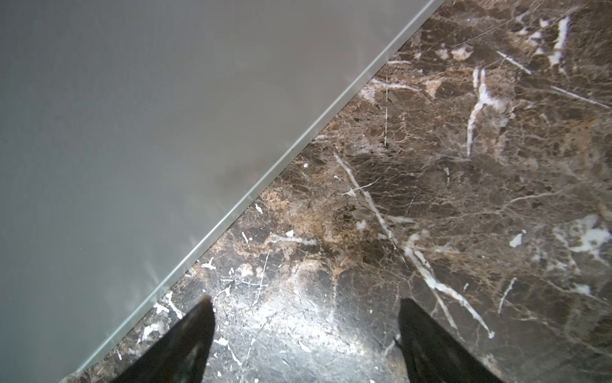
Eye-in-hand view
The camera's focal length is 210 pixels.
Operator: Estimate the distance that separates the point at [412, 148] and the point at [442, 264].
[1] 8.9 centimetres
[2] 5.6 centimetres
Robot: [1]
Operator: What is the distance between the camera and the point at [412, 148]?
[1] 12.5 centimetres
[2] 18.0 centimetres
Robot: [2]
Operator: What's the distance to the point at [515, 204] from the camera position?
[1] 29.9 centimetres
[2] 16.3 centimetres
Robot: [2]
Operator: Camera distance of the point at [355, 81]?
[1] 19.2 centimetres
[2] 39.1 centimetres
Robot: [1]
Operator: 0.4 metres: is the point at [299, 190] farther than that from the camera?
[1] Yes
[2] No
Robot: [2]
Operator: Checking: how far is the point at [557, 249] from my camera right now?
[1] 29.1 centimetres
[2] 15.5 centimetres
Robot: [2]
